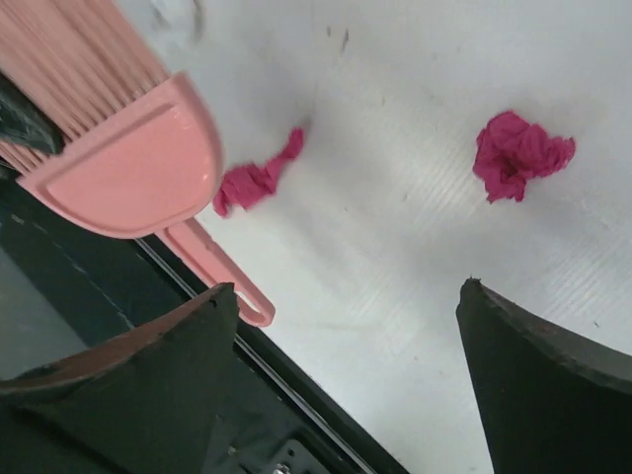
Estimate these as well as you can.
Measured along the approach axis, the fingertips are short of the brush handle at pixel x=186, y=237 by 5.6 centimetres.
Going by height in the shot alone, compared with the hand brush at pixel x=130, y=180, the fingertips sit lower.
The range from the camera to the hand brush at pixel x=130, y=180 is 19.0 centimetres.
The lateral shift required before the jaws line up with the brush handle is 8.2 centimetres left.
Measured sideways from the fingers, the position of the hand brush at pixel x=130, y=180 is 9.8 centimetres left.
